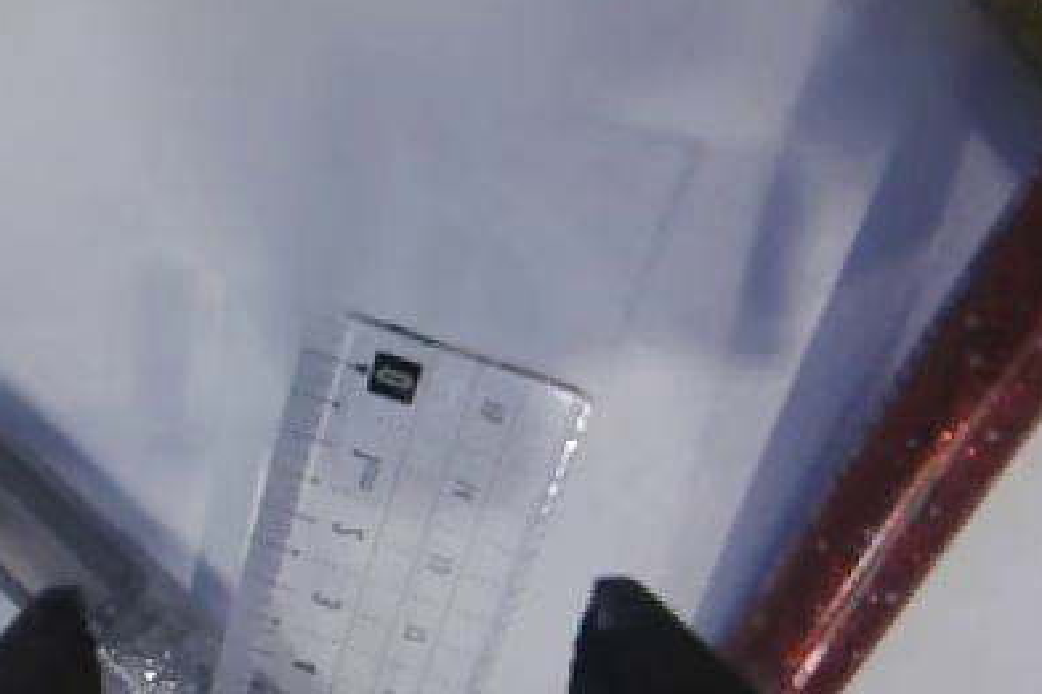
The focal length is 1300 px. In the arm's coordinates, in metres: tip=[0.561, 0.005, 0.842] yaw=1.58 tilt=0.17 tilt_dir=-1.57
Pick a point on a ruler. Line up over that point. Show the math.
Ruler: pixel (423, 450)
Going straight down, the gripper lands at: (378, 399)
Offset right in the picture ≈ 0.006 m
Offset up in the picture ≈ -0.007 m
Picture right, in the arm's axes = (cos(yaw), sin(yaw)) = (cos(1.58), sin(1.58)) = (-0.009, 1.000)
Picture up, in the arm's axes = (-sin(yaw), cos(yaw)) = (-1.000, -0.009)
Move = offset right × picture right + offset up × picture up = 0.006 × (-0.009, 1.000) + (-0.007) × (-1.000, -0.009) = (0.007, 0.006) m
Target = tip + move = (0.561, 0.005) + (0.007, 0.006) = (0.568, 0.011) m
Length of the move = √(0.007² + 0.006²) = 0.009 m
Lined up to begin with (within 0.02 m)? 0.009 < 0.02, so yes
